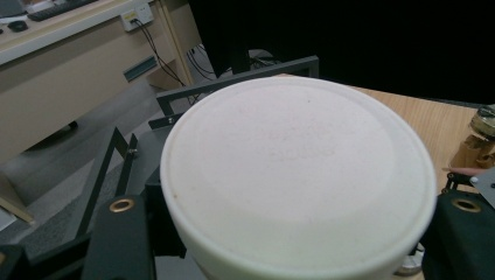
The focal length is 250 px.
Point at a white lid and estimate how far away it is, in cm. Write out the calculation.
Position in the image: (298, 175)
Endpoints: (160, 178), (436, 178)
Size in pixels = 436 - 160 = 276 px
True size: about 7.5 cm
Depth = focal length * true size / size in pixels = 250 * 7.5 / 276 = 6.8 cm
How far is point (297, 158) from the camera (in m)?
0.07
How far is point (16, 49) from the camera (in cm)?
108.3
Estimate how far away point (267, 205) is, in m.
0.07
